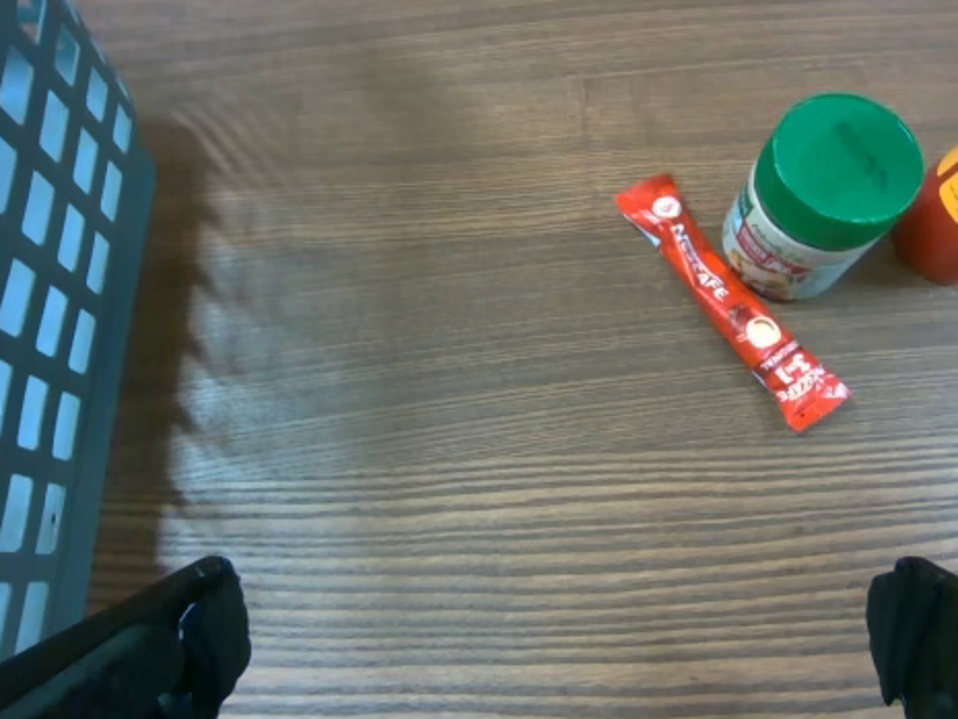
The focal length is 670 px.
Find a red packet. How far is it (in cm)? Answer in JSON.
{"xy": [810, 392], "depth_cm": 32.4}
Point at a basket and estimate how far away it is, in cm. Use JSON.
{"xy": [27, 159], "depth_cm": 24.1}
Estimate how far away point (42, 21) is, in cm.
25.6
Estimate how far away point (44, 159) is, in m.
0.251
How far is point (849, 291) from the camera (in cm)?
35.5
